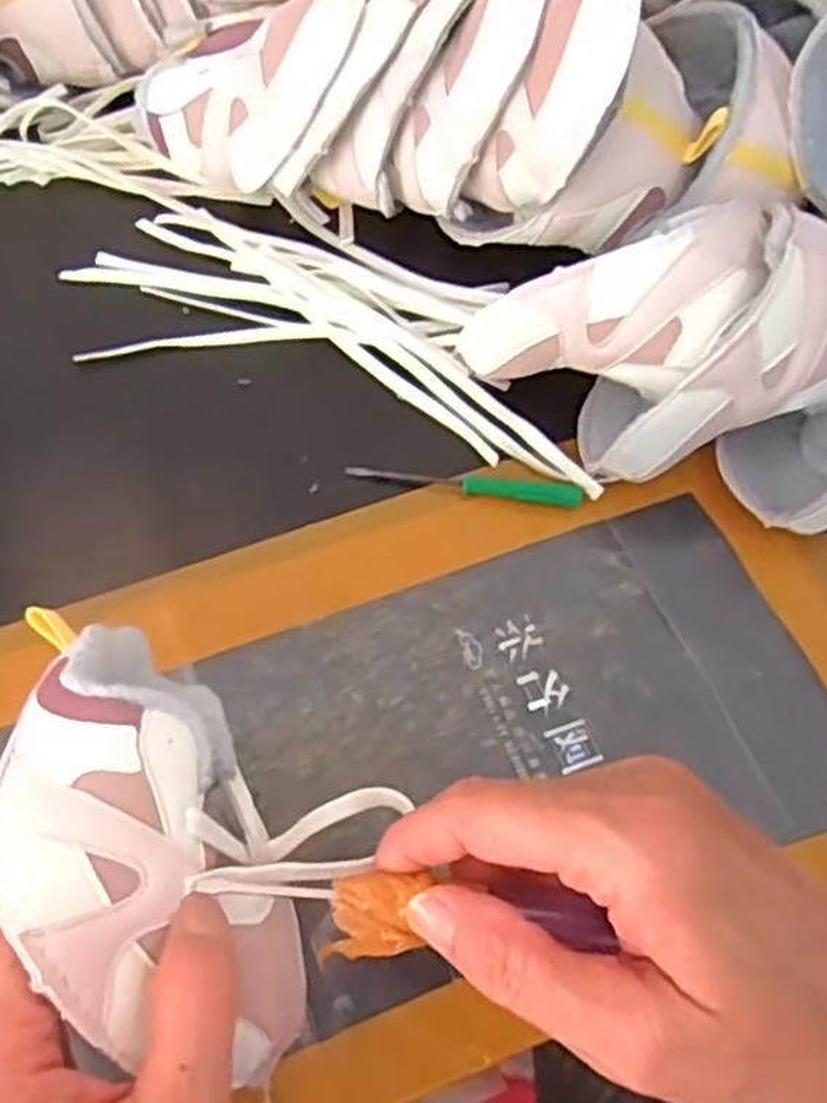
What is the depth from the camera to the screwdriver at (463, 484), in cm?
39.2
